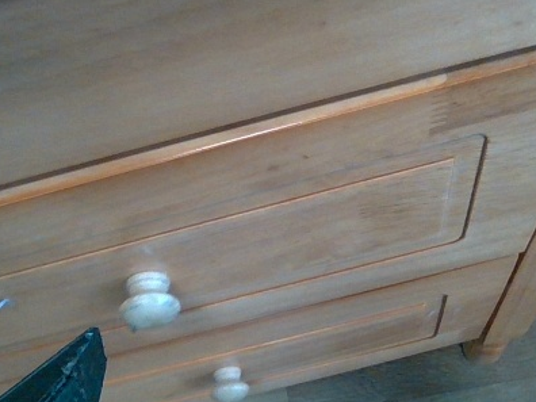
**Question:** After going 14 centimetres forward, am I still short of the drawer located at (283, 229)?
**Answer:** No

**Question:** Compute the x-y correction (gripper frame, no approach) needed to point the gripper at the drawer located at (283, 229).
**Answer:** 0.3 centimetres to the left; 4.3 centimetres down

